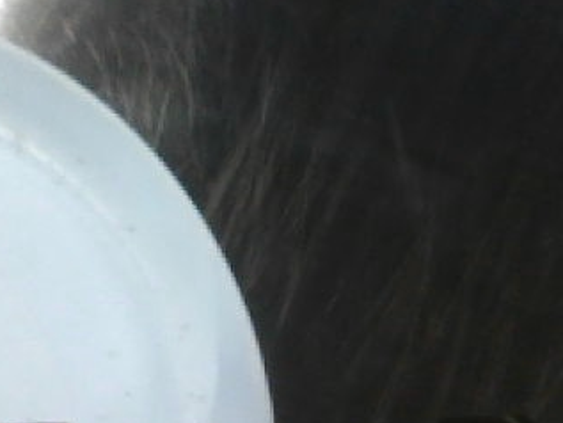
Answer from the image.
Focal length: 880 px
Find the depth of the spot at (357, 61). Report lengths in cm. -> 21.1
Can you tell how far the spot at (514, 144) is from the camera, in cm? -> 20.5
What is the depth value of the spot at (396, 70), in cm? -> 21.1
